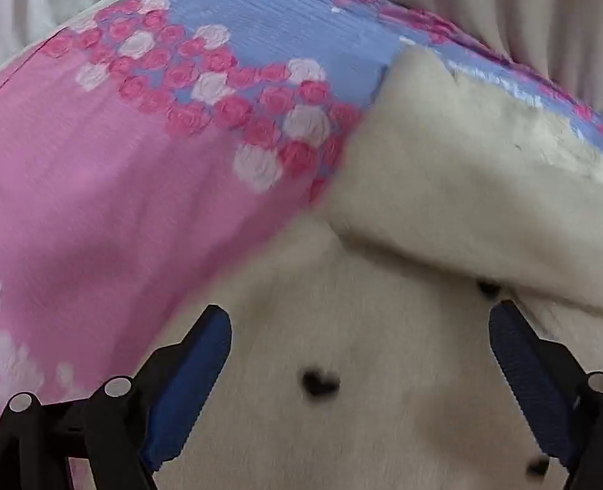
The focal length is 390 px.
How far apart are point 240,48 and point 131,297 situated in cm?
25.2

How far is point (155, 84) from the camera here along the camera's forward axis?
12.09 inches

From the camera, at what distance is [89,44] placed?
318mm

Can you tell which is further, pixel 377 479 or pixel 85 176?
pixel 85 176

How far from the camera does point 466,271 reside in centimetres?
24.4

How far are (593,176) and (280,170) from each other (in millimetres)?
321

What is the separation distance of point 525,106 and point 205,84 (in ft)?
1.05

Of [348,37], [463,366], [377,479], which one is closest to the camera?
[377,479]

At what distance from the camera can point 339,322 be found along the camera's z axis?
9.22 inches

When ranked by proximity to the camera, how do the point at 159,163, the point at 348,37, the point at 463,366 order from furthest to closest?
the point at 348,37 > the point at 159,163 > the point at 463,366

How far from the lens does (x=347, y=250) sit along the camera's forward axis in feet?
0.83

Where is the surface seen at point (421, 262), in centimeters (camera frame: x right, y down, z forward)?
(8.1, 1.3, 25.5)

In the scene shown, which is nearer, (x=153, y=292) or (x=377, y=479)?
(x=377, y=479)

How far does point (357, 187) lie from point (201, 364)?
193 mm

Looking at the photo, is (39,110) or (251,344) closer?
(251,344)

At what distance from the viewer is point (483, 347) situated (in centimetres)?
23.9

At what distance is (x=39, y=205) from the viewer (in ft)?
0.82

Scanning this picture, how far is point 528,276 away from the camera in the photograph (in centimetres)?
23.0

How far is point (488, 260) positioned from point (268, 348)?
152 mm

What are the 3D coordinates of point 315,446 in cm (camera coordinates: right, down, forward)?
(0.5, 11.6, 20.2)

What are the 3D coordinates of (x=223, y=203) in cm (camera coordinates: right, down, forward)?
(-5.6, -2.9, 27.1)

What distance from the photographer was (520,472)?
0.665ft

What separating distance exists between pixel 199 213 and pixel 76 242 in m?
0.10
